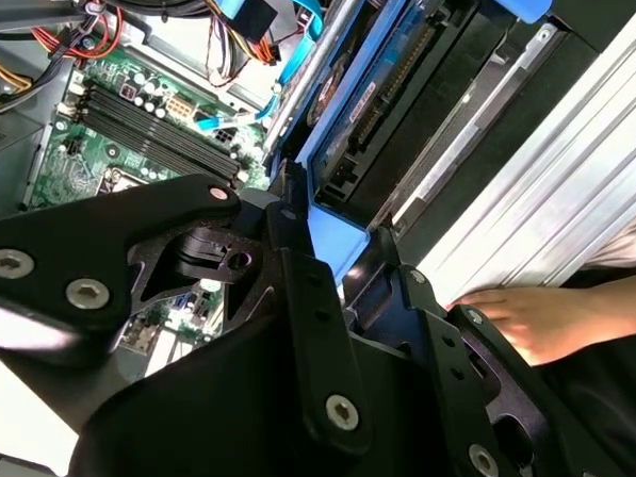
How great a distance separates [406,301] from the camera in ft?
0.37

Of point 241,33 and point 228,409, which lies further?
point 241,33

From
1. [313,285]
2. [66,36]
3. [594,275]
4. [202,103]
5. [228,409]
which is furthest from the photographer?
[594,275]

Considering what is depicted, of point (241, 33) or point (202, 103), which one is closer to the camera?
point (241, 33)

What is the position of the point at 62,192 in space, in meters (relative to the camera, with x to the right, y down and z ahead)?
(-0.230, -0.042, 0.371)

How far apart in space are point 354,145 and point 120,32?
0.834 feet

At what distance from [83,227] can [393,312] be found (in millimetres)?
77

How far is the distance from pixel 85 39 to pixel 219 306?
0.869 feet

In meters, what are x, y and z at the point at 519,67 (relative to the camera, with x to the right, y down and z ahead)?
(0.091, -0.077, 0.190)

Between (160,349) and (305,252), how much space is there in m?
0.39

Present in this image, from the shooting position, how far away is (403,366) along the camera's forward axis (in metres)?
0.09

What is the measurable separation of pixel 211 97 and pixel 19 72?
0.15 m

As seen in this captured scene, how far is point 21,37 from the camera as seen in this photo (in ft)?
1.03

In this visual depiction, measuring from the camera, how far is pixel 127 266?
0.241 feet

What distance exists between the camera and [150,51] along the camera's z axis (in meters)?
0.32

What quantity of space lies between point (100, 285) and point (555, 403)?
0.330 feet

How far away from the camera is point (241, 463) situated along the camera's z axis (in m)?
0.06

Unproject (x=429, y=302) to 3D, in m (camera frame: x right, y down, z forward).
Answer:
(0.031, 0.018, 0.116)

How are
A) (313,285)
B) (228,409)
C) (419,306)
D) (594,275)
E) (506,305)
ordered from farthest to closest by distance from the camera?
1. (594,275)
2. (506,305)
3. (419,306)
4. (313,285)
5. (228,409)

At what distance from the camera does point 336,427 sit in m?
0.06

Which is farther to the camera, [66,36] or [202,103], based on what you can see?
[202,103]

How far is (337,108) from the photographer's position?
0.14 metres

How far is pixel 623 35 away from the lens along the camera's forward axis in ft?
1.12
